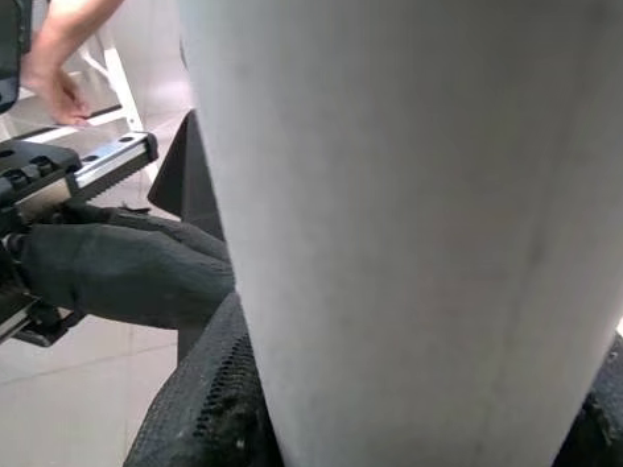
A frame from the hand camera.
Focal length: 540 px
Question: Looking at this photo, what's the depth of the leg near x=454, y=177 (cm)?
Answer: About 3.9 centimeters from the camera.

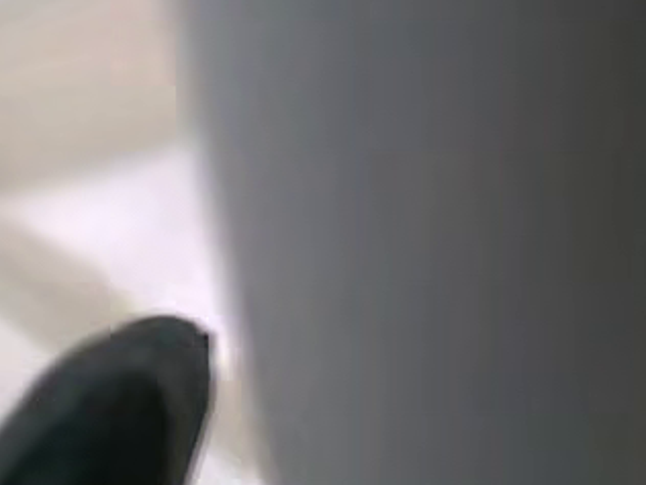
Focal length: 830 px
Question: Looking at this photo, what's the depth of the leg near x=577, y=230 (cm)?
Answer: About 4.8 centimeters from the camera.

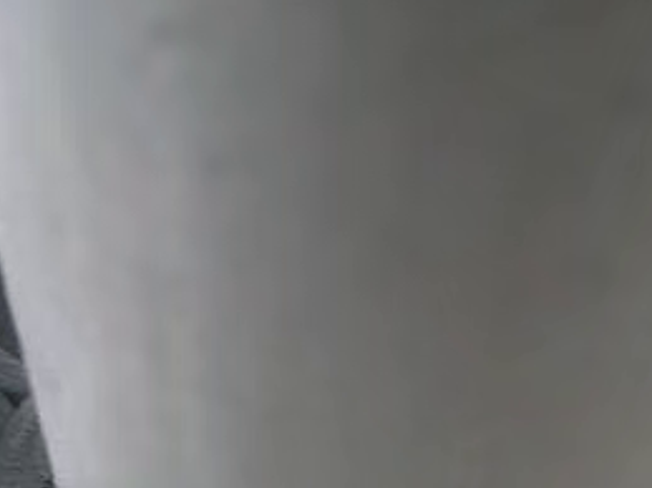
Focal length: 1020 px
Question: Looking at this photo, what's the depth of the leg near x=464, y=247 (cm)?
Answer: About 4.2 centimeters from the camera.

